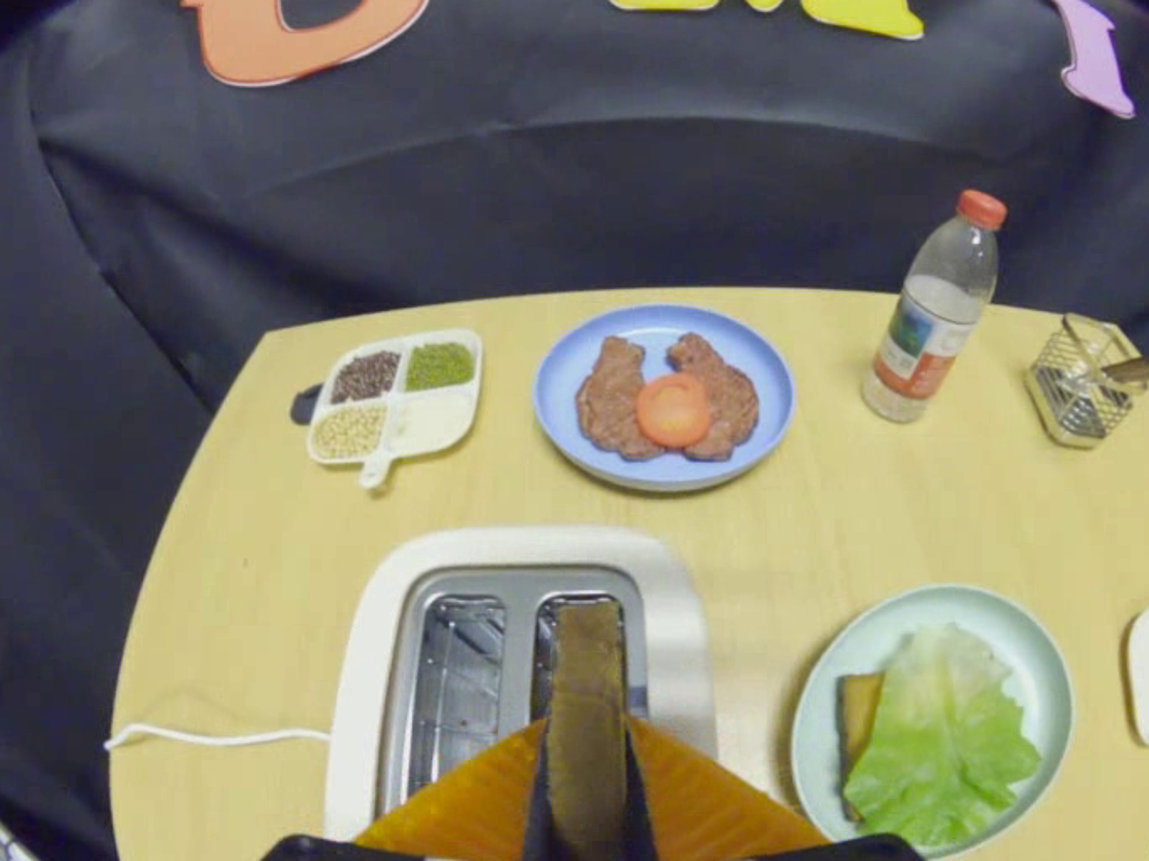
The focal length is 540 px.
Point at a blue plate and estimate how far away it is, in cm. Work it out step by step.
Position in the image: (650, 323)
Endpoints: (535, 398), (793, 398)
Span in the image = 793 - 535 = 258 px
Actual span: about 20.6 cm
Distance = focal length * actual span / span in the image = 540 * 20.6 / 258 = 43.1 cm
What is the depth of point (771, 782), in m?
0.256
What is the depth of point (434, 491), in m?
0.403
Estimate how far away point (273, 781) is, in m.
0.263
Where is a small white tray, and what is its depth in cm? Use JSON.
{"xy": [433, 412], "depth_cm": 43.1}
